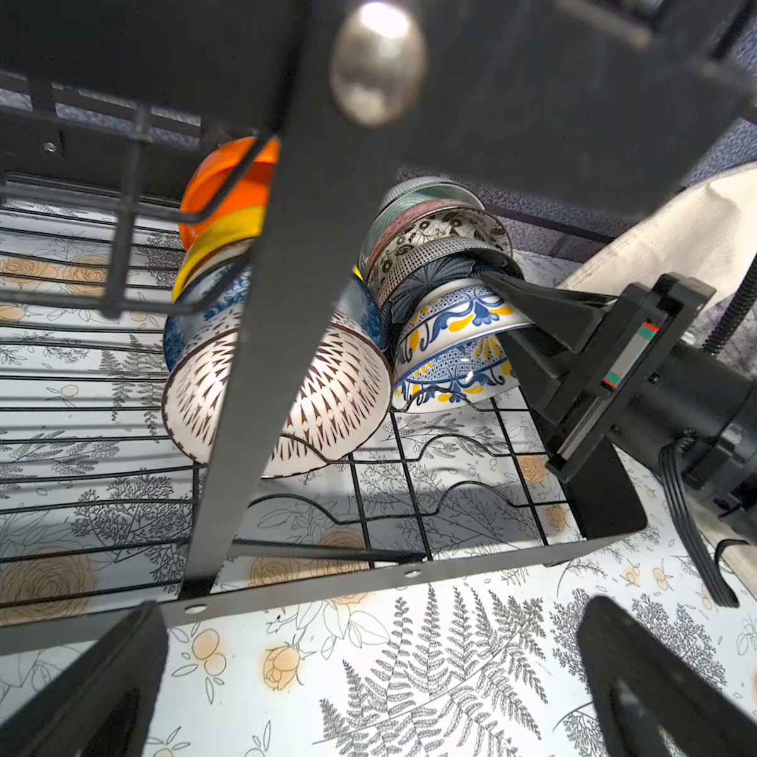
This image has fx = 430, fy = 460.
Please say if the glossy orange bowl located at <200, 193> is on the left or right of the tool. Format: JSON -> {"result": "left"}
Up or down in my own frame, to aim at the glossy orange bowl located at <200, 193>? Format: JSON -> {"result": "up"}
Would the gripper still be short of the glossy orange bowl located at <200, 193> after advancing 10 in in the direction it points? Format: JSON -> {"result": false}
